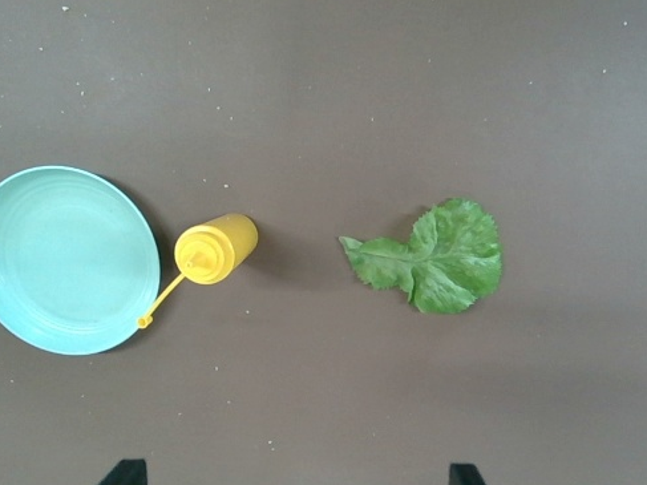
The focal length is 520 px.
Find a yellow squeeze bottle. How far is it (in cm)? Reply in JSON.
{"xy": [210, 249], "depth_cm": 39.4}
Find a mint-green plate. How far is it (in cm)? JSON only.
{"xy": [63, 253], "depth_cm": 54.5}
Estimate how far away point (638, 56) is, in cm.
49.7
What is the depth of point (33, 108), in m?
0.517
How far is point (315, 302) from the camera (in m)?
0.558
